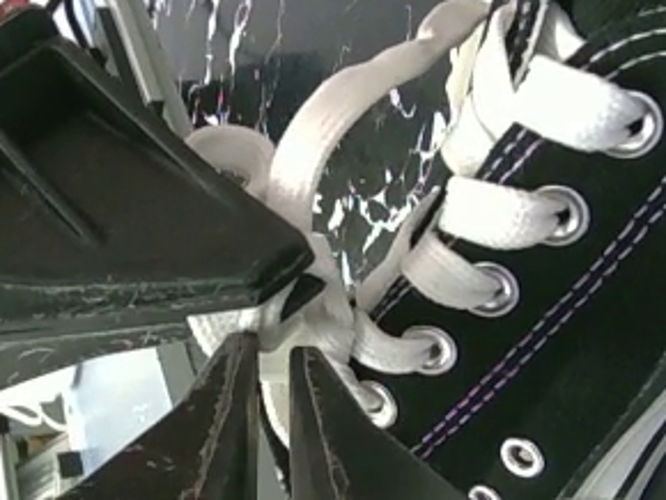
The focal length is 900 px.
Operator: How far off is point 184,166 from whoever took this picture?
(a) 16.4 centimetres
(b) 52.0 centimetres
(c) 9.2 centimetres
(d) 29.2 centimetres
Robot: a
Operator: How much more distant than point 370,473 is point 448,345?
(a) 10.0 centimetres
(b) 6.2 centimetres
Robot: b
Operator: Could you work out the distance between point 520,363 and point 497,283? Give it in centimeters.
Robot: 1.9 centimetres.
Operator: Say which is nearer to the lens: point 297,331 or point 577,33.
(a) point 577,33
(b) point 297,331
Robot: a
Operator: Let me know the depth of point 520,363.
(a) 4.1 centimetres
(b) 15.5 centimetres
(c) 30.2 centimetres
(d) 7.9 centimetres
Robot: b
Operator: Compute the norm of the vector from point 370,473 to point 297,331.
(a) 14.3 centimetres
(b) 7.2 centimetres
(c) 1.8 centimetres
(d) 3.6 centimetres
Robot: b
